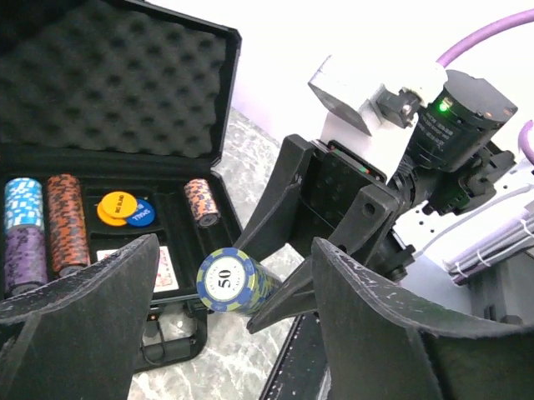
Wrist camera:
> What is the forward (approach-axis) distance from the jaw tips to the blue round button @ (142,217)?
Approx. 226 mm.
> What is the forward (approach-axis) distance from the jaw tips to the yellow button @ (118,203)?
Approx. 236 mm.
